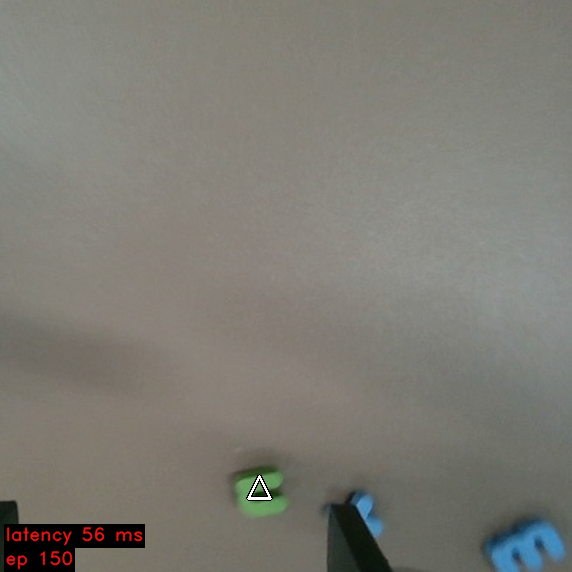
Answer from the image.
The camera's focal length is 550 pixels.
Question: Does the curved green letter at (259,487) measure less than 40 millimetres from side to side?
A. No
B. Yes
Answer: B

